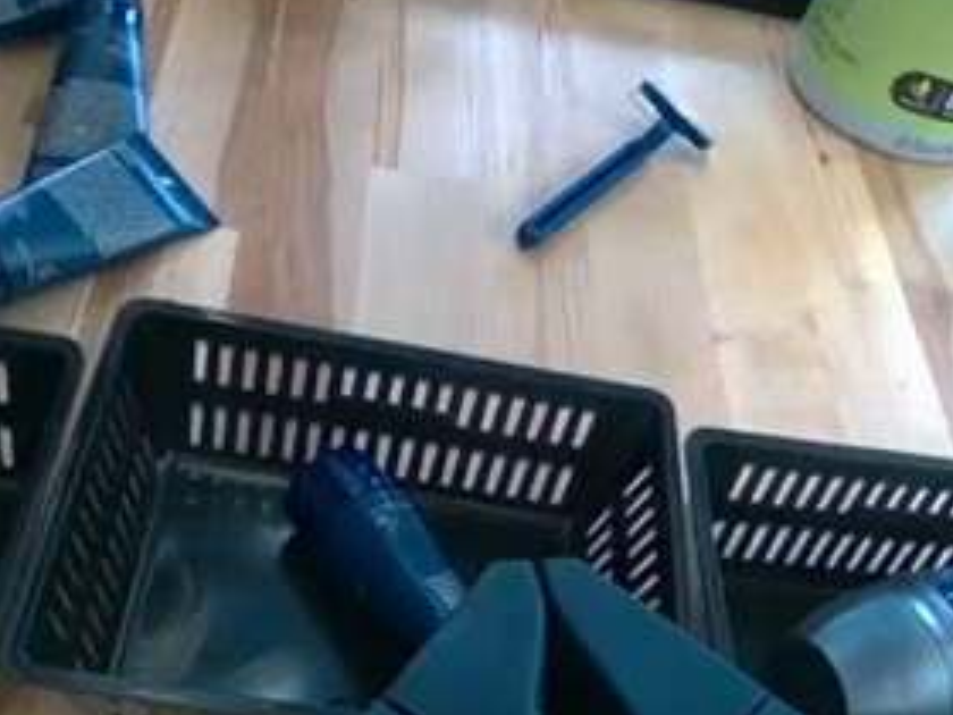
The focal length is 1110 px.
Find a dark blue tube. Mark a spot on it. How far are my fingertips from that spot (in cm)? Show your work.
Where the fingertips would meet: at (555, 599), depth ≈ 10.9 cm
Dark blue tube: at (369, 546), depth ≈ 28.7 cm
Ahead = object depth - fingertip depth = 28.7 - 10.9 = 17.8 cm
Right of the fingertips ≈ -3.1 cm
Down from the fingertips ≈ 1.6 cm
Total distance = √(ahead² + right² + down²) = √(17.8² + (-3.1)² + 1.6²) = 18.1 cm
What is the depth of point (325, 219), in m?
0.407
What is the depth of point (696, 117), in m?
0.494
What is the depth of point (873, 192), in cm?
48.5
